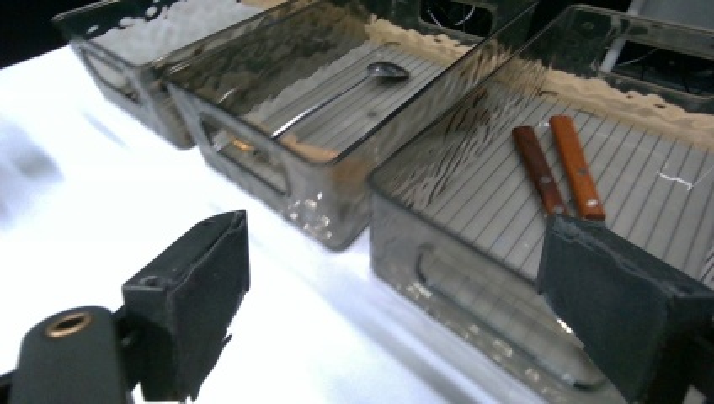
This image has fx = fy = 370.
The z-distance from the camera to the spoon near (337, 93) is 35.2 centimeters.
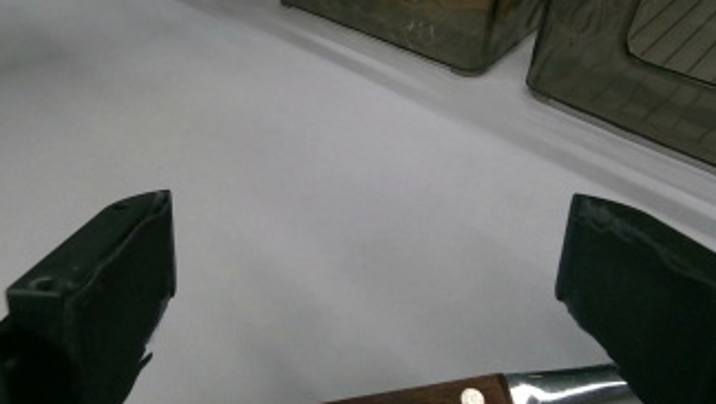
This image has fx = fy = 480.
The z-distance from the camera to the spot at pixel (440, 25) is 22.6 centimeters.
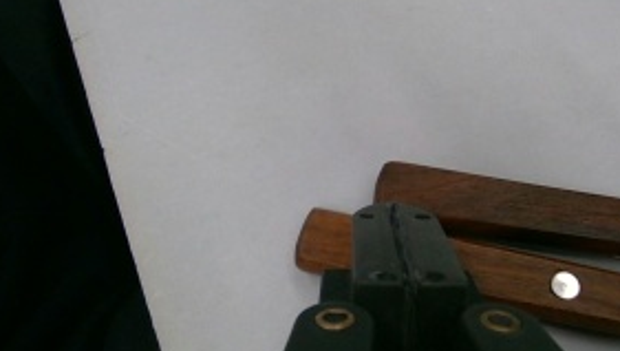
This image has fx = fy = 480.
The z-distance from the camera to the fork handle near (579, 215) is 10.8 centimeters.
